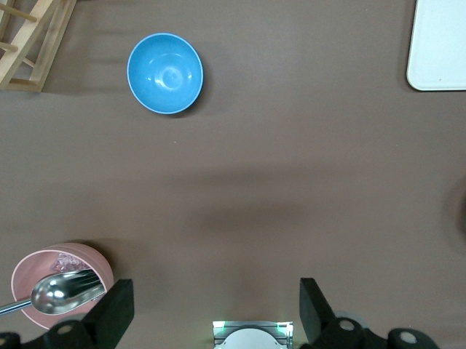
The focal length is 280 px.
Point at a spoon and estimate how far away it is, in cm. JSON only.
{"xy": [59, 294], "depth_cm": 58.9}
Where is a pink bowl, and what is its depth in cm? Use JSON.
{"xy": [33, 268], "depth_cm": 59.4}
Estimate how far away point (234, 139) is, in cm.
56.1
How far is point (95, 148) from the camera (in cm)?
57.9
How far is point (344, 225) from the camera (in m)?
0.60
